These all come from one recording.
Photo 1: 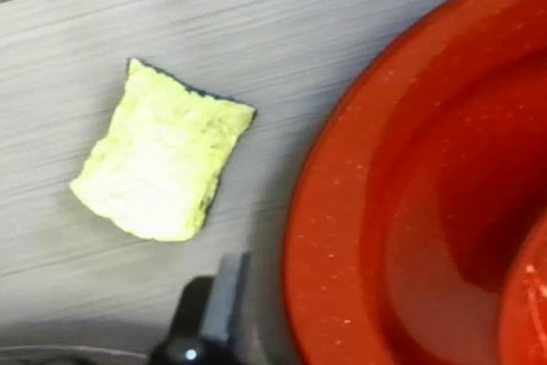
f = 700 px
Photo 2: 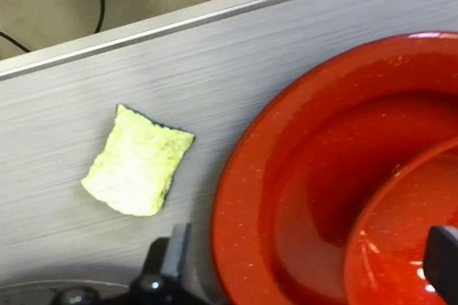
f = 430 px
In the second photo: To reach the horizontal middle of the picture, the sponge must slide right.
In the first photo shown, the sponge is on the left.
